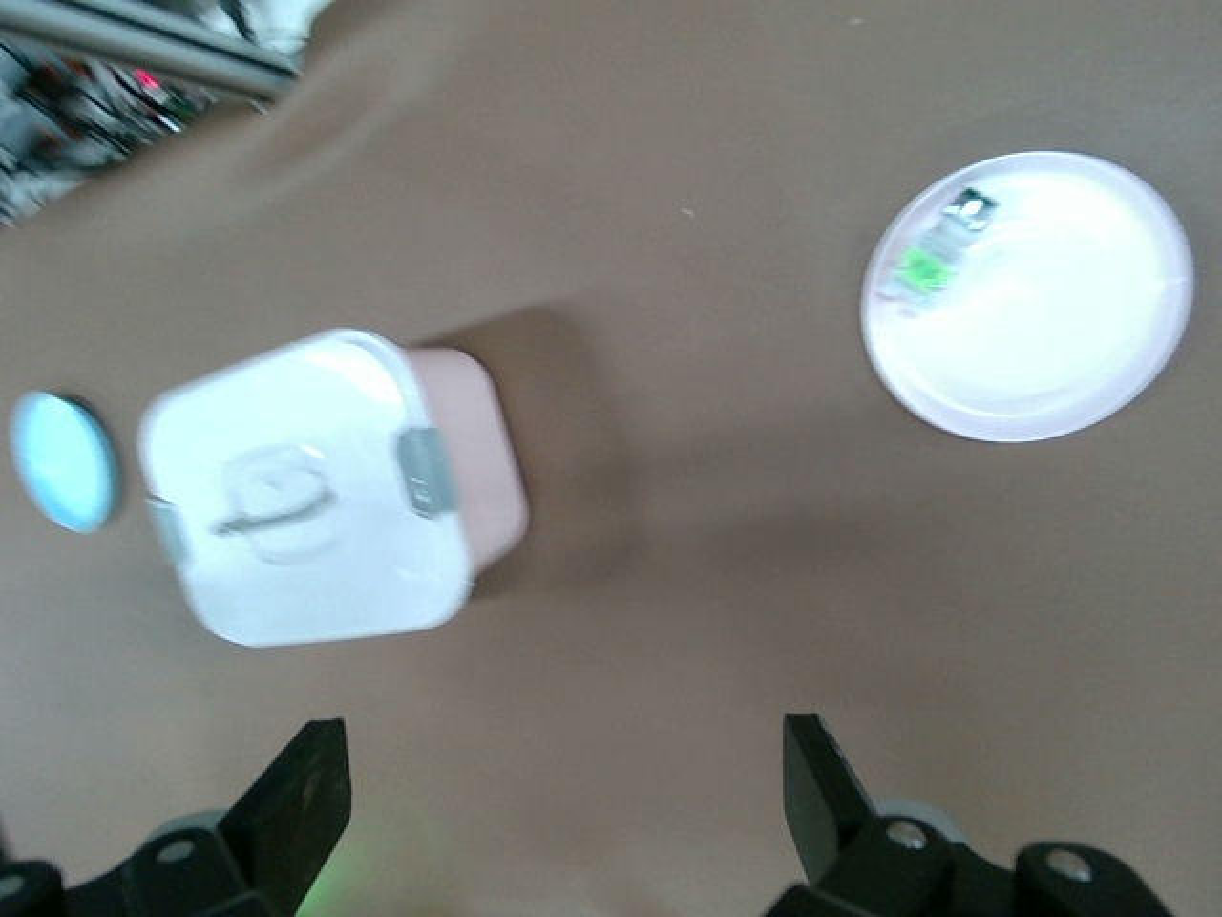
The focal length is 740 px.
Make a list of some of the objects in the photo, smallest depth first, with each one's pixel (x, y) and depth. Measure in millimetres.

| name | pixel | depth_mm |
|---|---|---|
| white plate | [1077, 291] | 470 |
| white plastic container | [333, 484] | 579 |
| light blue round lid | [63, 457] | 959 |

